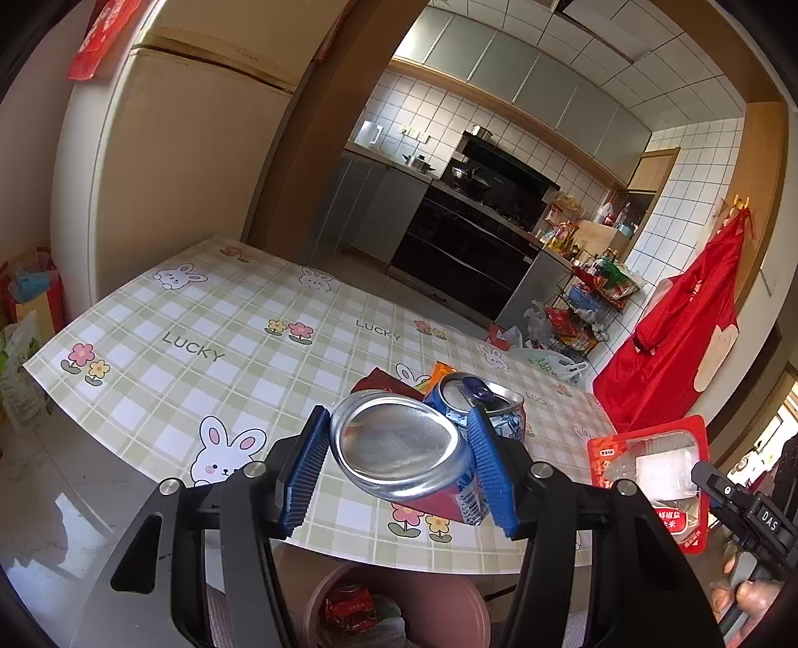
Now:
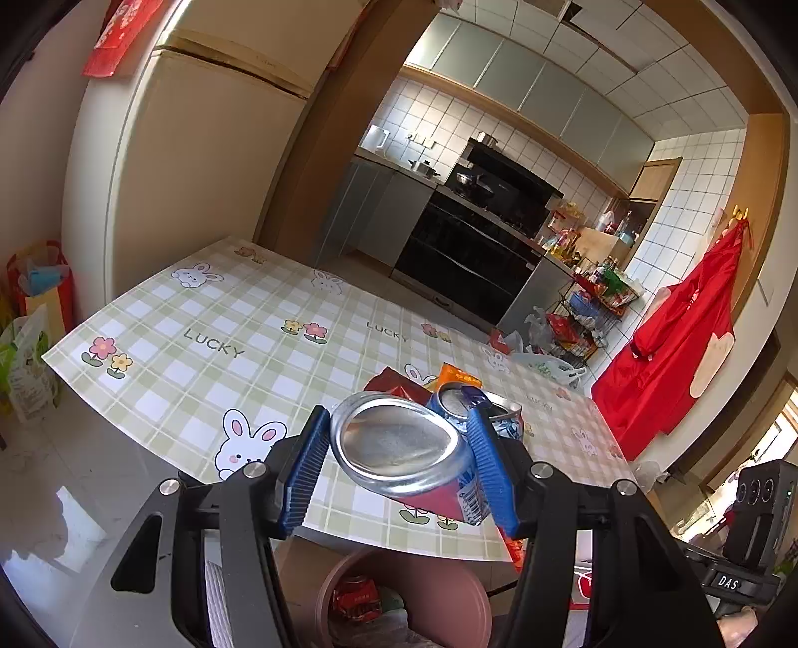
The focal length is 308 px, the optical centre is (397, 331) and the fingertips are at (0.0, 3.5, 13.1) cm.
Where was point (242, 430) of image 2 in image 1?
[219, 438]
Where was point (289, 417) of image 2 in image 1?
[269, 424]
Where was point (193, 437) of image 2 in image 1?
[168, 447]
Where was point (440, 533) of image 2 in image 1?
[432, 546]
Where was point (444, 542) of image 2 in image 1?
[437, 556]
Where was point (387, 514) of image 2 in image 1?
[374, 527]
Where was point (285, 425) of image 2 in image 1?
[265, 433]
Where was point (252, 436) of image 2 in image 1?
[229, 445]
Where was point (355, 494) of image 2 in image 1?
[339, 507]
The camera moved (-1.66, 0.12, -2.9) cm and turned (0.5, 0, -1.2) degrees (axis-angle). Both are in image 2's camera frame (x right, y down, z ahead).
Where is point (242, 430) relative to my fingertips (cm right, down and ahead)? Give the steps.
In image 1: (219, 438)
Lens distortion: too large to triangulate
Estimated depth: about 29.5 cm
Right of the camera: about -17.1 cm
Down from the camera: about 10.9 cm
Offset = (right, down, depth) - fingertips = (-17.1, 10.9, 29.5) - (0.0, 3.5, 13.1) = (-17.1, 7.4, 16.4) cm
Would the fingertips close on that exact spot? no
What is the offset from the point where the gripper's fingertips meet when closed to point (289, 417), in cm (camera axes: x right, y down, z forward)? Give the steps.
In image 1: (269, 424)
Lens distortion: too large to triangulate
Estimated depth: about 34.1 cm
Right of the camera: about -12.9 cm
Down from the camera: about 10.3 cm
Offset = (right, down, depth) - fingertips = (-12.9, 10.3, 34.1) - (0.0, 3.5, 13.1) = (-12.9, 6.8, 21.0) cm
Would the fingertips close on that exact spot? no
